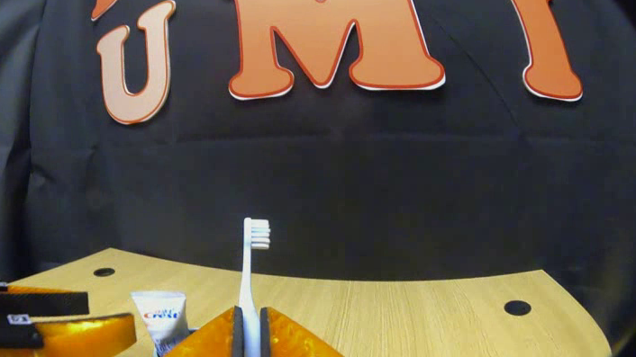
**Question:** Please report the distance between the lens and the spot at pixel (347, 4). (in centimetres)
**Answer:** That's 39.8 centimetres.

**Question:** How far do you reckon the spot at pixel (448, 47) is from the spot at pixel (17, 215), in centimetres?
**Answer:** roughly 116.8 centimetres

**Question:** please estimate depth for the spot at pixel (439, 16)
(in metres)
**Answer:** Its depth is about 0.371 metres.

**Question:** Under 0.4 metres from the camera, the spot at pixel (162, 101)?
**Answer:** No.

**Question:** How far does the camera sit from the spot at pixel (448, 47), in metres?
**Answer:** Looks like 0.383 metres.

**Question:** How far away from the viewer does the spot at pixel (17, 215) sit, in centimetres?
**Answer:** 50.4 centimetres.

